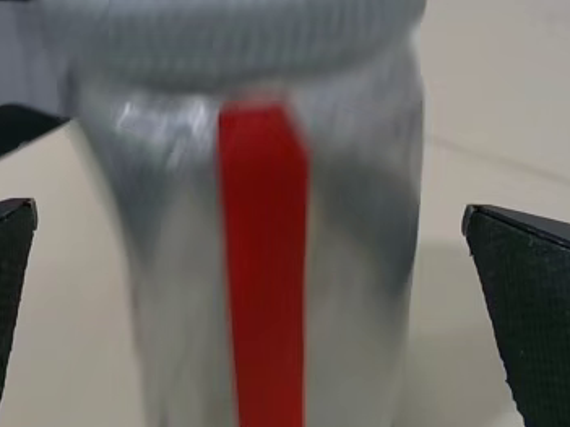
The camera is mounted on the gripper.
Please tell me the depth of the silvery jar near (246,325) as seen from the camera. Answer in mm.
Close to 91mm.
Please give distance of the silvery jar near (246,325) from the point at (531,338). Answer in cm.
Around 3.7cm, point to point.
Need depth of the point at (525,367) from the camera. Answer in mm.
The point at (525,367) sits about 88mm away.
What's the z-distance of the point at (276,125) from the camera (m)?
Somewhere near 0.077m.
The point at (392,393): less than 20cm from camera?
Yes
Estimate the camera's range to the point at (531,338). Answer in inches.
Around 3.5in.
